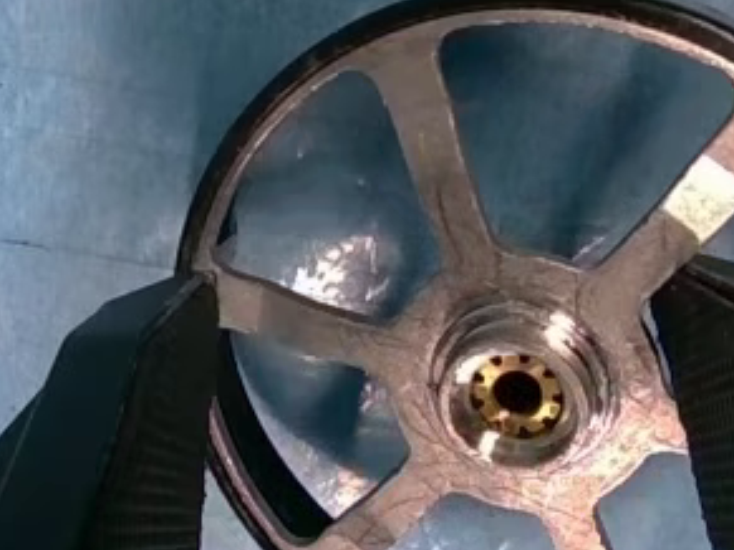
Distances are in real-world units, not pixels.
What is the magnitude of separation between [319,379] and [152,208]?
0.102 ft

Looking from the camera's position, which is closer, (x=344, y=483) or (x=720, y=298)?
(x=720, y=298)

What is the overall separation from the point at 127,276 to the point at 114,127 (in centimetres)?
2.0

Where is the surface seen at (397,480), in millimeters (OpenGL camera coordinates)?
(3, -23, -115)

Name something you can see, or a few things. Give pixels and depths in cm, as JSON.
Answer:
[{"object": "spoked rotor", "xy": [566, 356], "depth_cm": 10.5}]

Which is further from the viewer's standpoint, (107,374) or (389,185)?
(389,185)

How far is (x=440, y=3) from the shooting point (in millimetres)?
106

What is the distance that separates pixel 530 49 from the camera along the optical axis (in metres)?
0.114

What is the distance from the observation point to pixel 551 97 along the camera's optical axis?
4.57 inches

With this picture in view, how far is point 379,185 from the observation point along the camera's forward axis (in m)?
0.121

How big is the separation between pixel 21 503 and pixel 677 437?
0.223ft

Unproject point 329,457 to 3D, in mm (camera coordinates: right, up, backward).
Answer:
(-5, -24, -138)

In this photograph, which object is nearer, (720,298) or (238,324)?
(720,298)

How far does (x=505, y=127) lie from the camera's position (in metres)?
0.117

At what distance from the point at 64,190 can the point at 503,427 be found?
0.061 meters

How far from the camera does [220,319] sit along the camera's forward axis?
0.120 m

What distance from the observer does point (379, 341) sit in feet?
0.365

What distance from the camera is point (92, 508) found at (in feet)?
0.223
